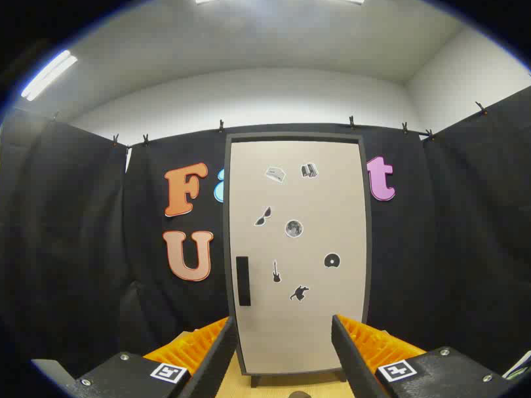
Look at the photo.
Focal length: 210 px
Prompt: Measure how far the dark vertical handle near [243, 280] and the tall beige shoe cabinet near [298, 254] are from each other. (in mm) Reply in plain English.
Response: The dark vertical handle near [243, 280] and the tall beige shoe cabinet near [298, 254] are 152 millimetres apart.

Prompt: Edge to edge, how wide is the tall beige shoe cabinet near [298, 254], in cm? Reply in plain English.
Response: The tall beige shoe cabinet near [298, 254] is approximately 33.8 centimetres in width.

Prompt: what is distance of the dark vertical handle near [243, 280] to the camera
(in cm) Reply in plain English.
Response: The camera sees the dark vertical handle near [243, 280] at a depth of 50.0 centimetres.

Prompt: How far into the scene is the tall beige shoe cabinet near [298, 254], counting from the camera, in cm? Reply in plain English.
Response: The camera is separated from the tall beige shoe cabinet near [298, 254] by 51.0 centimetres.

